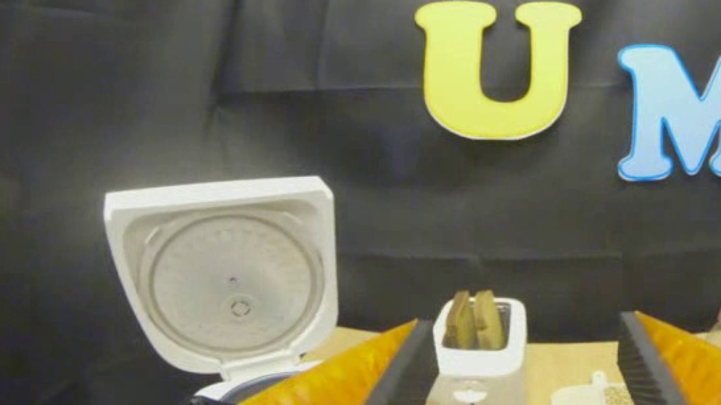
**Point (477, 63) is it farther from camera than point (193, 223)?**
yes

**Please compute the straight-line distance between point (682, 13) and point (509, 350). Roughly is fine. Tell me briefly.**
830 mm or so.

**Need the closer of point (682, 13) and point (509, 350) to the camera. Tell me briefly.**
Should be point (509, 350).

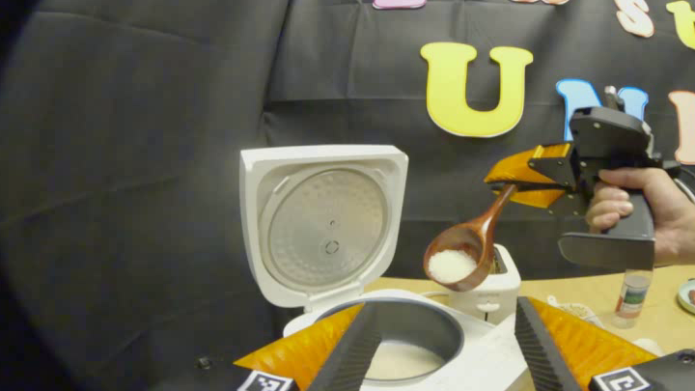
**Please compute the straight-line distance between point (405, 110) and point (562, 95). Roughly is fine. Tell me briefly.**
501 mm or so.

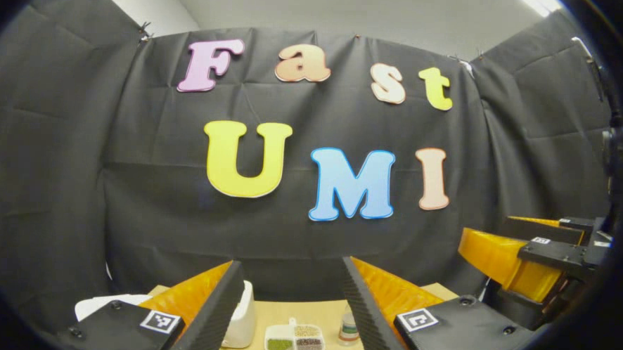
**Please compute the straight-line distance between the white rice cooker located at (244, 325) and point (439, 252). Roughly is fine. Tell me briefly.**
753 mm or so.

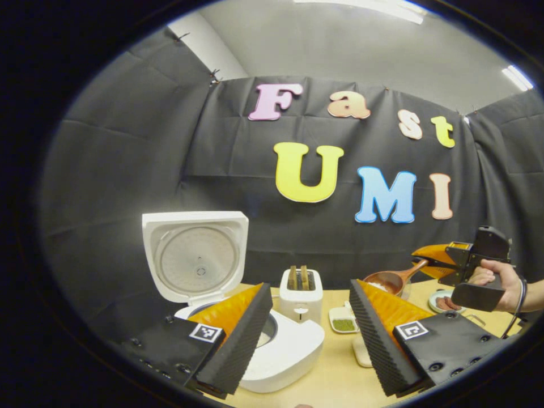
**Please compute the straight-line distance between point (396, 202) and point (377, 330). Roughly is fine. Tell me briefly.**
934 mm or so.

